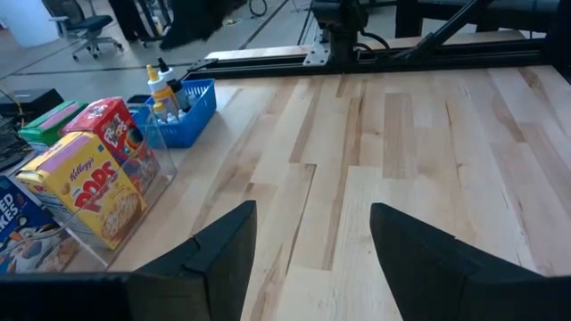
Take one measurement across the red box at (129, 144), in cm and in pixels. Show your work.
True span ≈ 12.3 cm
Edge pixels: (84, 109), (158, 166)
Span in the image = sqrt((158 - 84)^2 + (166 - 109)^2) = 93 px
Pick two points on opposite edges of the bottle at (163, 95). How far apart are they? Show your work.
True span ≈ 8.3 cm
Edge pixels: (147, 72), (175, 113)
Span in the image = sqrt((175 - 147)^2 + (113 - 72)^2) = 50 px
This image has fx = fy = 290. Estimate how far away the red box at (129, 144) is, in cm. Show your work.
Depth = focal length * true span / span in the image = 290 * 12.3 / 93 = 38.4 cm
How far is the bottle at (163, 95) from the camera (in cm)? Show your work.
Depth = focal length * true span / span in the image = 290 * 8.3 / 50 = 48.1 cm
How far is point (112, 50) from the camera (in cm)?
400.4
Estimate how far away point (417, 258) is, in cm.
7.5
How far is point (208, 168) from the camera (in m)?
0.439
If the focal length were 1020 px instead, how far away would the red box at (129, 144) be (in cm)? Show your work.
Depth = focal length * true span / span in the image = 1020 * 12.3 / 93 = 134.9 cm
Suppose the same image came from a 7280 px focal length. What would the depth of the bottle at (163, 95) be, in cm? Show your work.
Depth = focal length * true span / span in the image = 7280 * 8.3 / 50 = 1208.5 cm
